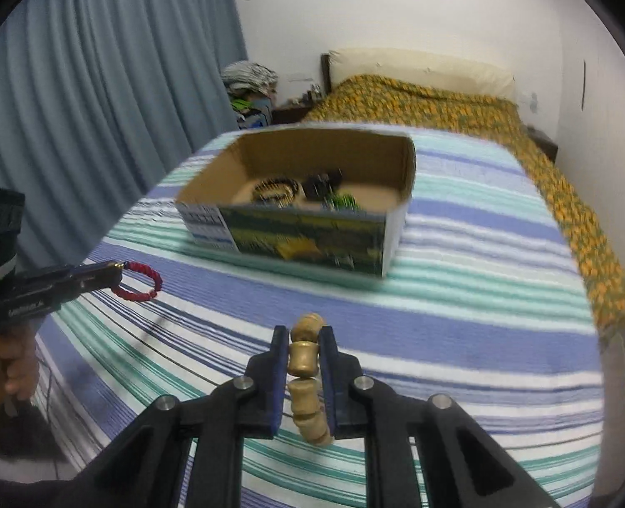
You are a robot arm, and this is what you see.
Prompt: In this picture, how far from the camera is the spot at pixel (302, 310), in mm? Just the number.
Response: 257

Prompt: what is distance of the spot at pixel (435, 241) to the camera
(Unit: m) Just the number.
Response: 0.296

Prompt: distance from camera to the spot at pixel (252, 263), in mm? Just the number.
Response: 314

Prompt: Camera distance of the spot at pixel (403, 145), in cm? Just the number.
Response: 33.2

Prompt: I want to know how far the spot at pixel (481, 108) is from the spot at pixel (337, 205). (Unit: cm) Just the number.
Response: 200.8

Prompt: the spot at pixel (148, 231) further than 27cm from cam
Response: Yes.

